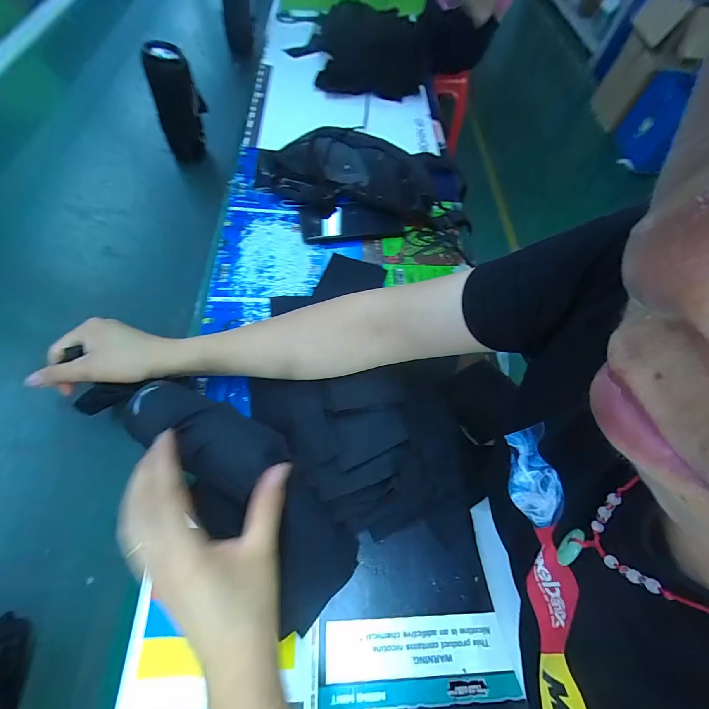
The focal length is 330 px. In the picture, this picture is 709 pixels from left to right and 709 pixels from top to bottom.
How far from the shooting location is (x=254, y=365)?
34.9 centimetres

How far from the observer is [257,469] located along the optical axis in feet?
1.011

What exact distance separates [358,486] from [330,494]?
0.090ft

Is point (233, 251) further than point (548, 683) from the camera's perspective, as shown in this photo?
Yes

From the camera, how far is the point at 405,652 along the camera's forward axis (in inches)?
11.40

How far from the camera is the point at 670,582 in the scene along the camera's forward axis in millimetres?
134

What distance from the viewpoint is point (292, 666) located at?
27.9cm

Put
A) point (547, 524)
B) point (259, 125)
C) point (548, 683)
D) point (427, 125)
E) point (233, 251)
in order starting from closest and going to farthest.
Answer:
point (548, 683) < point (547, 524) < point (233, 251) < point (427, 125) < point (259, 125)

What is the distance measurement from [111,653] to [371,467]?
0.283 metres

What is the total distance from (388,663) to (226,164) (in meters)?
0.713

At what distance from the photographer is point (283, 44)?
68.3 cm

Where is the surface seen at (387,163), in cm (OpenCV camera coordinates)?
(5.2, -30.2, 52.4)

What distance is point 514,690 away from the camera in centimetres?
28.0

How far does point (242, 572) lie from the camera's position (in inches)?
8.64

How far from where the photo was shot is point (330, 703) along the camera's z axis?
0.272 metres

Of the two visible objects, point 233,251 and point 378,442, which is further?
point 233,251

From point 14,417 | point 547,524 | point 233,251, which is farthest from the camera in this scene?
point 233,251

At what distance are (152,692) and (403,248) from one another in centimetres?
54.9

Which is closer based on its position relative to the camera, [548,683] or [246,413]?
[548,683]

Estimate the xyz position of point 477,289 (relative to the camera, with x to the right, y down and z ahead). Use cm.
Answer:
(9.7, -5.1, 26.0)

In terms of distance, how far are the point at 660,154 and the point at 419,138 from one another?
175.3cm

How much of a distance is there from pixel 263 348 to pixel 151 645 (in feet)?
0.875

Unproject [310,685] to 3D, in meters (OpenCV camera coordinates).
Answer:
(-0.037, 0.275, 0.275)
